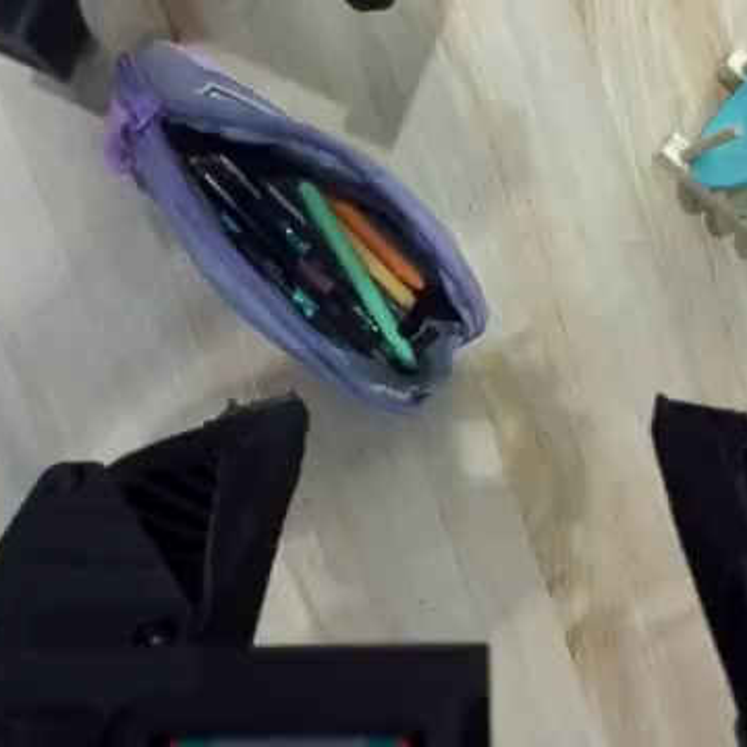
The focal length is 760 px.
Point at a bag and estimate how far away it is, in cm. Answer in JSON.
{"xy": [194, 125], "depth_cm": 33.6}
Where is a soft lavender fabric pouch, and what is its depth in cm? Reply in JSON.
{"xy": [171, 90], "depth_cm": 33.3}
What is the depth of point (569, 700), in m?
0.473
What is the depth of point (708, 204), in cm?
47.8
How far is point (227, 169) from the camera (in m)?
0.381
